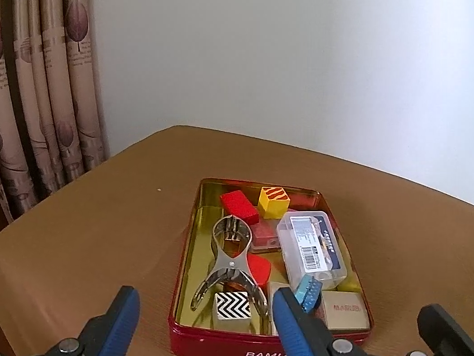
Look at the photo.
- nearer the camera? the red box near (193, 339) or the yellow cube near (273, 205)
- the red box
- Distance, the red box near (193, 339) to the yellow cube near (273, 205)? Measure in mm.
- 221 mm
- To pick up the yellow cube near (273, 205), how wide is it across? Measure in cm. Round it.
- 4 cm
